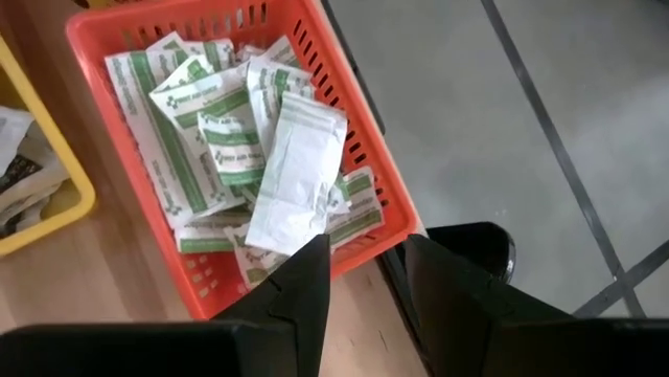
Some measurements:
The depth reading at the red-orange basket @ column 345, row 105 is 183 mm.
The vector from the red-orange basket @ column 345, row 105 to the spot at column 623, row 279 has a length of 1811 mm.
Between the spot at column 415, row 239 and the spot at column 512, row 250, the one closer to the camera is the spot at column 415, row 239.
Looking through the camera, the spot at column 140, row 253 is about 184 mm away.
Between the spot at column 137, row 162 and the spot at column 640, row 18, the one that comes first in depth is the spot at column 137, row 162.
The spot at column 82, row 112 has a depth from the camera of 188 mm.
